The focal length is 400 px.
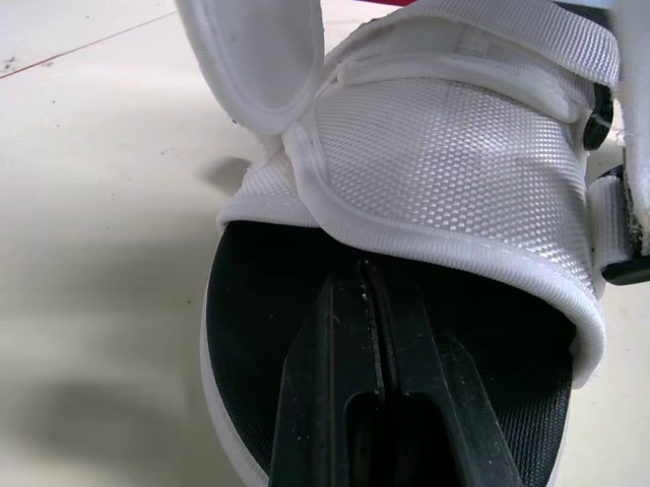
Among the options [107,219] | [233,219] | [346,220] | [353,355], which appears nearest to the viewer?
[353,355]

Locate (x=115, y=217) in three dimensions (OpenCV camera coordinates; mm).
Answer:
(-74, -9, 138)

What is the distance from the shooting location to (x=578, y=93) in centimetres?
10.5

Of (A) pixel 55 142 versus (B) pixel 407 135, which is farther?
(A) pixel 55 142

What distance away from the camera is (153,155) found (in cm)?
16.6

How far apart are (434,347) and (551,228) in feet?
0.134

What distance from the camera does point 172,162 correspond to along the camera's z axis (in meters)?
0.164

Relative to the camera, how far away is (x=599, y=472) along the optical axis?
9.0 centimetres

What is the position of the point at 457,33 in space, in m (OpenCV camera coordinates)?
(0.033, -0.054, 0.105)

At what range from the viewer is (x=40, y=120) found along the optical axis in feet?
0.581

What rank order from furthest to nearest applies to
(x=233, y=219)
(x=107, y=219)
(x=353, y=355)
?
(x=107, y=219), (x=233, y=219), (x=353, y=355)

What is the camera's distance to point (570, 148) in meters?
0.104

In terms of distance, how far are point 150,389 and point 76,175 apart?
0.097m

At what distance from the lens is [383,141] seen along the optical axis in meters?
0.092

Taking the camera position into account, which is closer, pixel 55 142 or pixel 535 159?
pixel 535 159

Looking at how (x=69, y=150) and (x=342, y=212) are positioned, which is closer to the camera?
(x=342, y=212)

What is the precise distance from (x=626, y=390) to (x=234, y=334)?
0.102 meters

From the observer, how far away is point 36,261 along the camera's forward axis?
0.119 metres

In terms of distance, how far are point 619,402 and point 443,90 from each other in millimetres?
91

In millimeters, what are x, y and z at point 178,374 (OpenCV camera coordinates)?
(-37, 32, 98)

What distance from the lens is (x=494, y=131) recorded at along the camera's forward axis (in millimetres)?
95

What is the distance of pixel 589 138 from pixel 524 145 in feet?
0.104

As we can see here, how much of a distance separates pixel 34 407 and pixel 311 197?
7.8cm
